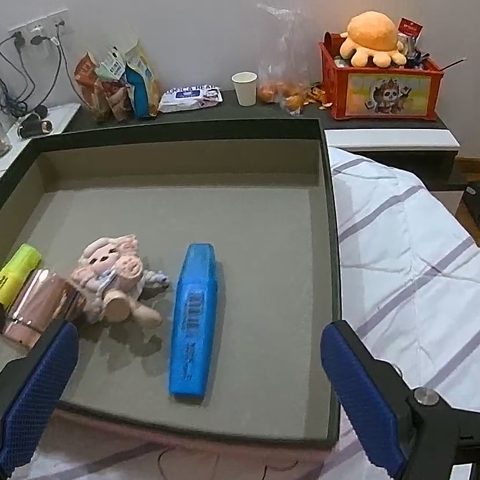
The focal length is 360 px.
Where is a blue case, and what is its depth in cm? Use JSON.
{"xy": [196, 290], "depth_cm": 22.3}
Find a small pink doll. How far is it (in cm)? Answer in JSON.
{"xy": [111, 277], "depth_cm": 20.6}
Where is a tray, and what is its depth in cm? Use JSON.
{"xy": [247, 187], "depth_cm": 30.5}
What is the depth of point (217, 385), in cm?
19.7
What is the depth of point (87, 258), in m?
0.236
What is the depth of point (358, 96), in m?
0.847
